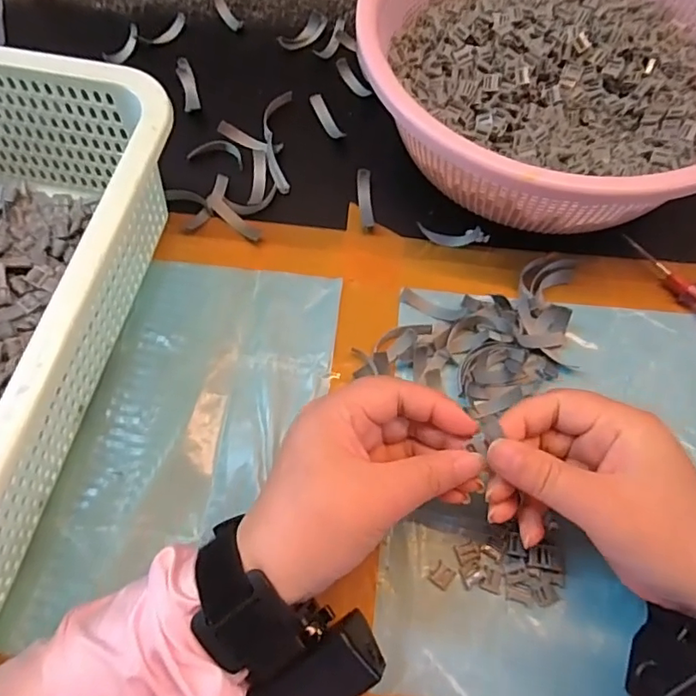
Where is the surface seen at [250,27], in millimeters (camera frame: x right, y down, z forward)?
(-85, -288, 477)

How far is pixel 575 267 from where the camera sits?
37.2 centimetres

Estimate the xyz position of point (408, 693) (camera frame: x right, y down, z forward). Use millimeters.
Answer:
(33, 181, 281)

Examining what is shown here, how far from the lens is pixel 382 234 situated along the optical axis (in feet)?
1.284

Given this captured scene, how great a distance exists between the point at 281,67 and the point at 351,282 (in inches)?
8.68

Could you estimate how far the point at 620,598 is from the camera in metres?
0.294

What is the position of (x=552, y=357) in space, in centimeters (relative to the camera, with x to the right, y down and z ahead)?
(13.6, 0.6, 34.6)

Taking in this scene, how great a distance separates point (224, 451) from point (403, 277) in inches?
6.59

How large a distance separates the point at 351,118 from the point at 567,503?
334 mm

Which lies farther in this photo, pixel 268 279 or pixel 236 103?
pixel 236 103

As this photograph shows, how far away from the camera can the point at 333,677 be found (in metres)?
0.250

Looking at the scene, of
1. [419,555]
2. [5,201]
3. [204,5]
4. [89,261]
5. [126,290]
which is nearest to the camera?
[89,261]

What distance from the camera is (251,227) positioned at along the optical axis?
394mm

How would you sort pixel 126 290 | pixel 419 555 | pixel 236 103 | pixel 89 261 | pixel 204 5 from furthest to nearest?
pixel 204 5, pixel 236 103, pixel 126 290, pixel 419 555, pixel 89 261

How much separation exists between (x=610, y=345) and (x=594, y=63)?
0.217 m

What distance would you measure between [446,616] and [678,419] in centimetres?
19.4

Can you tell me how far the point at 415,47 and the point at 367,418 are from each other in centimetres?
29.0

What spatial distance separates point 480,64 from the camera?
38.8cm

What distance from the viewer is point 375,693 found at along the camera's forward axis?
0.922 ft

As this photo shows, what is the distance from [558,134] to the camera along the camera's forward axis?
38.3 cm

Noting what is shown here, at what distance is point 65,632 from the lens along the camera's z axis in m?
0.241

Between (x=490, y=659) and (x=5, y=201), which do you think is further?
(x=5, y=201)
